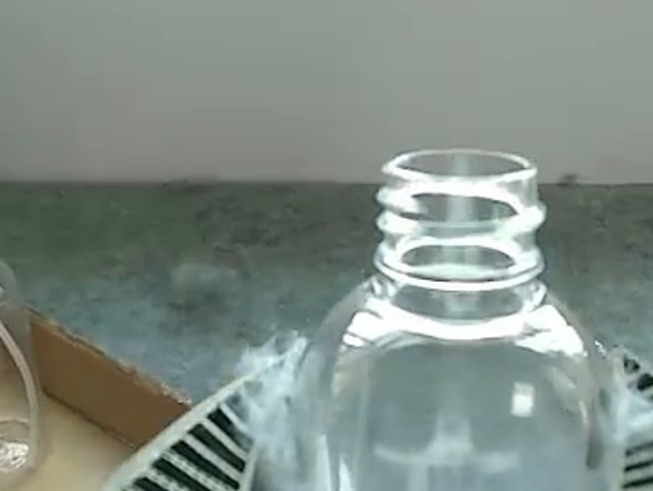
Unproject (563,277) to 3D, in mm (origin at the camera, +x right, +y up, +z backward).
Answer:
(137, -18, -465)

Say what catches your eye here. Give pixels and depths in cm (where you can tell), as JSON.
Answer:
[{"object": "clear bottle", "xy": [455, 354]}, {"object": "box", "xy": [96, 379], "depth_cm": 35.6}]

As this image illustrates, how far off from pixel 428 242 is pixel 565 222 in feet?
1.38

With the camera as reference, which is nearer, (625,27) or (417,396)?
(417,396)

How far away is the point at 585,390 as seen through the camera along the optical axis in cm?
10.7

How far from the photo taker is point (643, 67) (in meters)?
0.52

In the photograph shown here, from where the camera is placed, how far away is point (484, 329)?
0.11 meters

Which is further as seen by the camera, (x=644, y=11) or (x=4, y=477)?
(x=644, y=11)

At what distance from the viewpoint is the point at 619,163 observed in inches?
22.00

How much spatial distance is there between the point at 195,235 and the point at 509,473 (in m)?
0.40

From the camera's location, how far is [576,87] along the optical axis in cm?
52.3

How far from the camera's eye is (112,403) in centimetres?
35.6

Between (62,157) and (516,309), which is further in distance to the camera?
(62,157)

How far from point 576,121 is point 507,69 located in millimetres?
65

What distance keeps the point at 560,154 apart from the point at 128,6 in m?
0.29

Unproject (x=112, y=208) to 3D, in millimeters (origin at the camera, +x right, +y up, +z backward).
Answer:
(-132, 23, -512)

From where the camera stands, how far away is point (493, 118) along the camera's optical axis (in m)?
0.53

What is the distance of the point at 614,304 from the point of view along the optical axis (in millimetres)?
447
